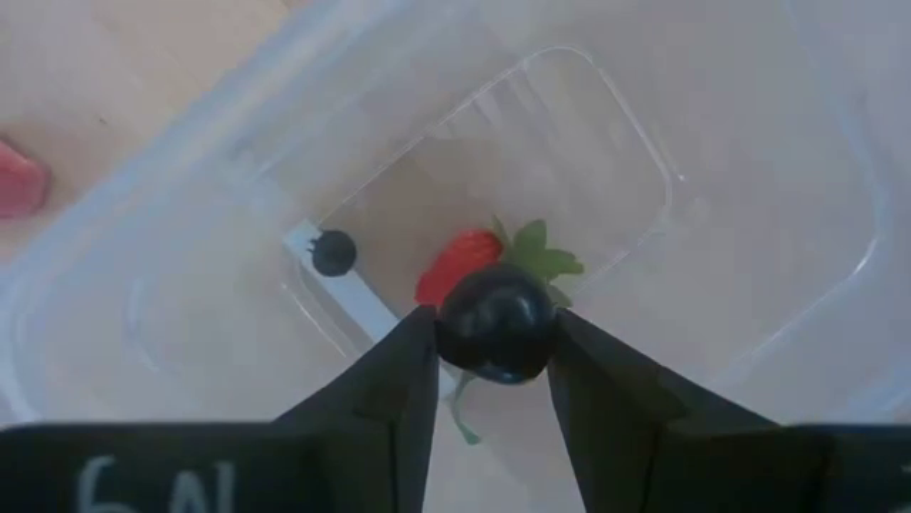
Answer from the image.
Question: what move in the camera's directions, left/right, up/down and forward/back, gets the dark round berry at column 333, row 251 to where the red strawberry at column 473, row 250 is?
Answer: right by 48 mm, then up by 0 mm, then back by 4 mm

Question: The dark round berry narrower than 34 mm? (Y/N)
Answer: Y

